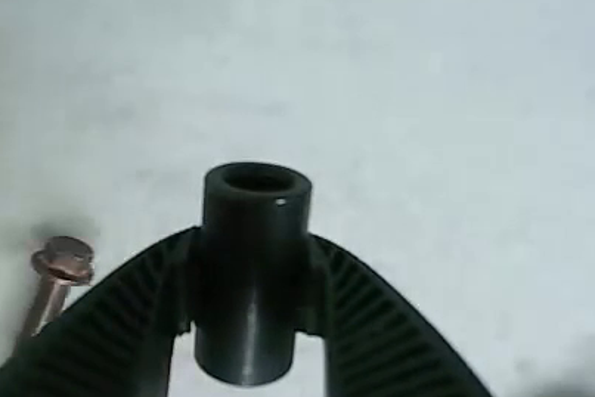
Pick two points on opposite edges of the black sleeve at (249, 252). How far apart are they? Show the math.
Physical size: about 4.2 cm
Endpoints: (243, 386), (254, 163)
Apparent size = sqrt((254 - 243)^2 + (386 - 163)^2) = 223 px
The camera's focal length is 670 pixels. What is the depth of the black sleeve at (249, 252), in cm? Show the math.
Depth = focal length * physical size / apparent size = 670 * 4.2 / 223 = 12.6 cm
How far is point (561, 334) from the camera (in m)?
0.263
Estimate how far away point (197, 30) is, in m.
0.227
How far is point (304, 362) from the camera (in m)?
0.246
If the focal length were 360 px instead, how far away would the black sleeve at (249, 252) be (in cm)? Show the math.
Depth = focal length * physical size / apparent size = 360 * 4.2 / 223 = 6.8 cm
